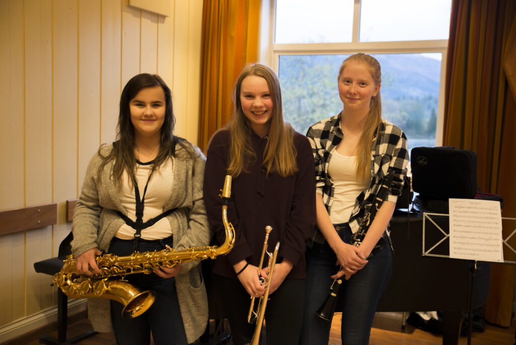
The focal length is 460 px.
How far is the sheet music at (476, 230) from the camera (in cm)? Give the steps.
Opposite edges: (476, 199), (476, 260)
Actual span ≈ 27.9 cm
Apparent span = 260 - 199 = 61 px
Depth = focal length · actual span / apparent span = 460 · 27.9 / 61 = 210.4 cm
